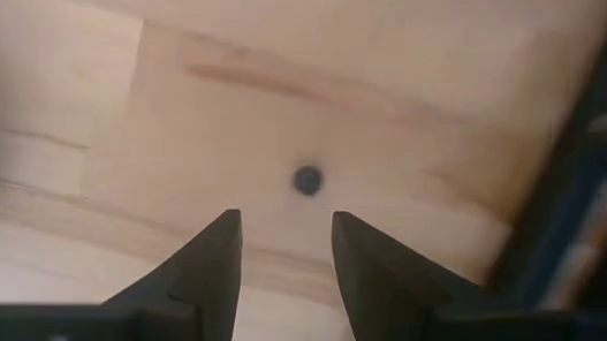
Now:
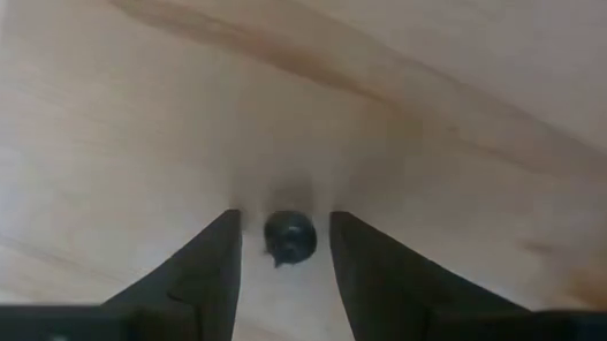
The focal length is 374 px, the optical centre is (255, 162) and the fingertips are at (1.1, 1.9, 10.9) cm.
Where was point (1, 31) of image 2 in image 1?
[130, 92]
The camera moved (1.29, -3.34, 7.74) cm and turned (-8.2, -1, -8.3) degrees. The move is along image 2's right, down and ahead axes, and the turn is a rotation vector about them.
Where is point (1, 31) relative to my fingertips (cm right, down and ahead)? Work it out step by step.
Same point in image 1: (130, 92)
Lens distortion: small
With the camera's turn undone = (130, 92) rotated by (8.2, 1, 8.3) degrees = (148, 18)
Parallax in x = 148 - 1 = 147 px
Pixels from centre = 148 - 255 = -107 px
Depth = (focal length * move right - pixels from centre * move ahead) / parallax = (374 * 1.29 - (-107) * 7.74) / 147 = (482.46 - (-828.18)) / 147 = 1310.64 / 147 = 8.9 cm
Right of the camera = (x - centre x) * depth / focal length = (1 - 255) * 8.9 / 374 = -6.0 cm
Down from the camera = (y - centre y) * depth / focal length = (31 - 162) * 8.9 / 374 = -3.1 cm
From the fingertips = (right, down, depth) - fingertips = (-6.0, -3.1, 8.9) - (1.1, 1.9, 10.9) = (-7.1, -5.0, -2.0) cm
Would closing now pinch that exact spot? no
